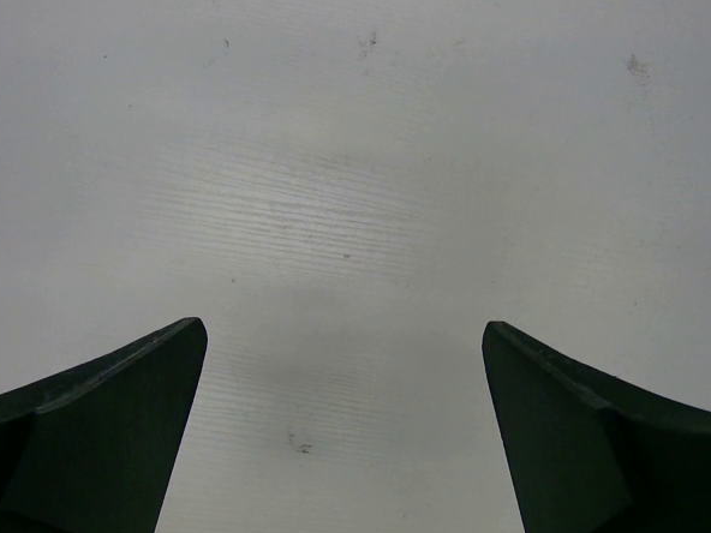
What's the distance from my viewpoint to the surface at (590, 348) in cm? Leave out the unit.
32.9

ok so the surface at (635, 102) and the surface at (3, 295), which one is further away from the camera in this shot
surface at (635, 102)

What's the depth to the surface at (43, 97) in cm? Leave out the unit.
29.2

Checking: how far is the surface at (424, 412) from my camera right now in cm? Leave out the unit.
31.5

